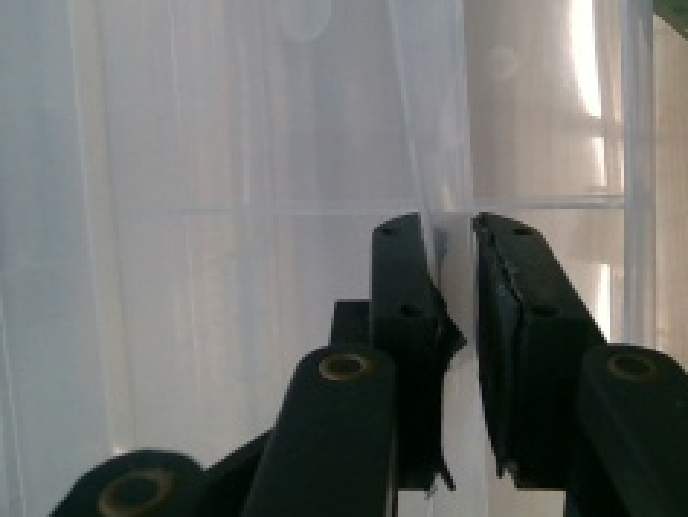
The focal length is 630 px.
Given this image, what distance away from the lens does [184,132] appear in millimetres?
235

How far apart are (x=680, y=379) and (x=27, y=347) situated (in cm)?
30.0

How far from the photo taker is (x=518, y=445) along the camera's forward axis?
0.081 m

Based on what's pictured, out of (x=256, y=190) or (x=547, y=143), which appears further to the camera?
(x=547, y=143)

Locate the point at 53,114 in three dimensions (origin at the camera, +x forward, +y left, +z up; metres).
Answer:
(0.272, 0.122, 0.061)

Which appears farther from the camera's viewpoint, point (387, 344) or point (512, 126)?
point (512, 126)

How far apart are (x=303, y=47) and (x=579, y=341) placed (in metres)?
0.151

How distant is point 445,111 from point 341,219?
0.080 meters

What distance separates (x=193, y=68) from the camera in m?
0.228

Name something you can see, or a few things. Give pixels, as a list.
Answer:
- clear divider wall (433, 59)

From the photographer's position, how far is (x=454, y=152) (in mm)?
122

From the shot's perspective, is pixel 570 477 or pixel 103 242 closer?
pixel 570 477

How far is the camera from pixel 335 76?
192mm

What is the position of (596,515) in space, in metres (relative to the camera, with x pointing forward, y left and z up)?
(0.069, -0.028, -0.028)

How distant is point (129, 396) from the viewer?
274 mm

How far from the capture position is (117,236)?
0.263 meters

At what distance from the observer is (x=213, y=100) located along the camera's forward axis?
0.739 feet
